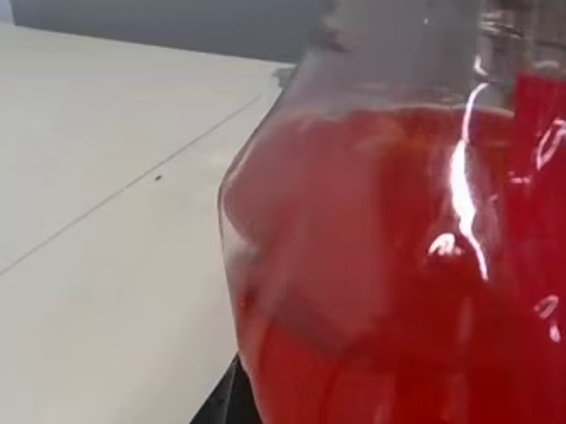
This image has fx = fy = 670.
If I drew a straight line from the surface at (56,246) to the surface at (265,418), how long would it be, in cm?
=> approx. 30.3 centimeters
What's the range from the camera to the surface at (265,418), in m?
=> approx. 0.066 meters
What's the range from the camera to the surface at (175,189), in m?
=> approx. 0.410 meters
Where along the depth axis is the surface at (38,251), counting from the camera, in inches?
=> approx. 13.5 inches
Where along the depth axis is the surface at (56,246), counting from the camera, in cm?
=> approx. 34.7 centimeters
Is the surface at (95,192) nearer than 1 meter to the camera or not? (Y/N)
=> Y
